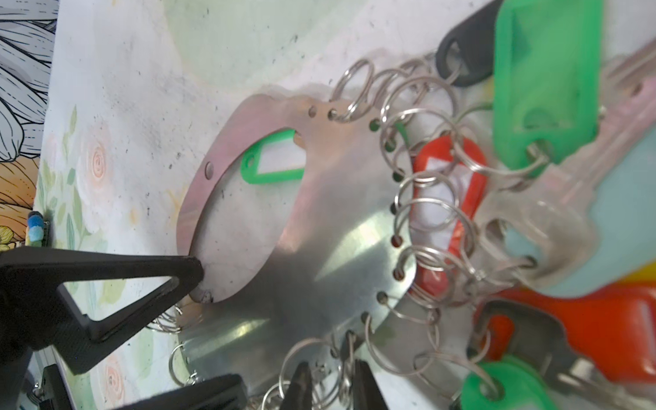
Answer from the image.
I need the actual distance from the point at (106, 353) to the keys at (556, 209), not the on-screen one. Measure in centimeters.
21.0 centimeters

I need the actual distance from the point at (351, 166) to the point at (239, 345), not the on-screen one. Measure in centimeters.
9.8 centimeters

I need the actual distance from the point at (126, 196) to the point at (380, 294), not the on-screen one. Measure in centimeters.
22.1 centimeters

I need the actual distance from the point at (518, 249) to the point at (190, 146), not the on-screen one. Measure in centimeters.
17.4 centimeters

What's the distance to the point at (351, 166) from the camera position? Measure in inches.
4.2 inches

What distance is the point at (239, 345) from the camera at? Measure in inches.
5.6 inches

